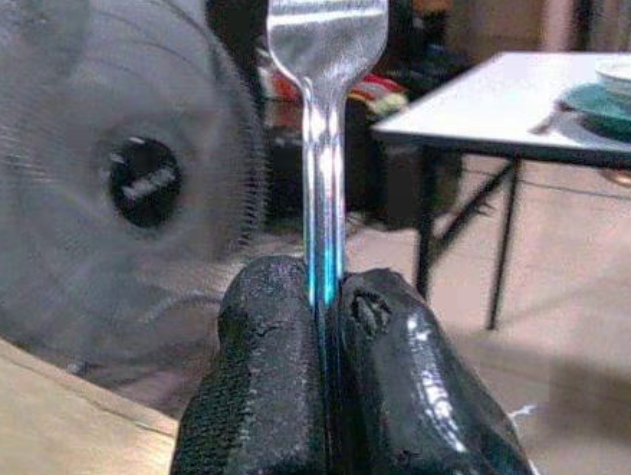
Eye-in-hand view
Is it the case that the fork at (325, 25) is closer to the camera than the point at (78, 39)?
[1] Yes
[2] No

1

Could you estimate how far the point at (324, 216) is from the camera?
[1] 27.3 centimetres
[2] 10.2 centimetres
[3] 44.7 centimetres
[4] 16.7 centimetres

2

Find the distance between the point at (581, 138) and the camera.
[1] 68.0 centimetres
[2] 121.9 centimetres

1

